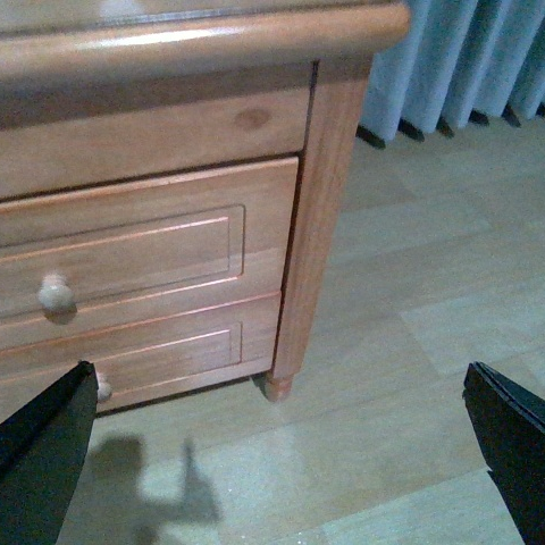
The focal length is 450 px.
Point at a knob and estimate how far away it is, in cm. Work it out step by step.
Location: (55, 295)
Edge pixels: (38, 293), (72, 293)
Span in the image = 72 − 38 = 34 px
Physical span ≈ 2.3 cm
Depth = focal length × physical span ÷ span in the image = 450 × 2.3 ÷ 34 = 30.4 cm
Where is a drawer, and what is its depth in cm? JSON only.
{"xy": [161, 246], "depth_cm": 33.5}
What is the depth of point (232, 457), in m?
0.574
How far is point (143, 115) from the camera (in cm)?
25.4
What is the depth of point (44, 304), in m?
0.331
